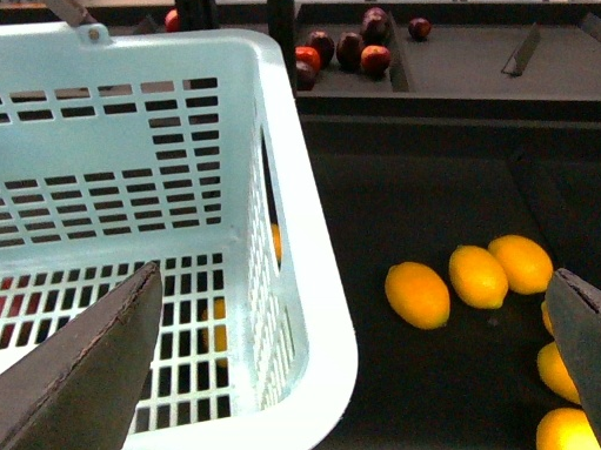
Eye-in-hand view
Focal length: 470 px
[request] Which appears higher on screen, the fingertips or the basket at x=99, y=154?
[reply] The basket at x=99, y=154
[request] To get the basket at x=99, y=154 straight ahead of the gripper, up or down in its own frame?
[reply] Down
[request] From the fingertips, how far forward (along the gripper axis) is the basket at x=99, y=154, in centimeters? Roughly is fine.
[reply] About 25 cm
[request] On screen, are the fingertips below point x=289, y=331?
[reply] No
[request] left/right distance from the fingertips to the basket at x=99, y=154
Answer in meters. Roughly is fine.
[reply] Left: 0.18 m
